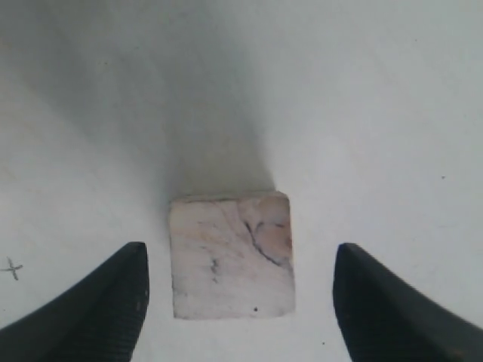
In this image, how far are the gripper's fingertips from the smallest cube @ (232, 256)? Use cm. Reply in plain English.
Right now, the smallest cube @ (232, 256) is 0.4 cm from the gripper tips.
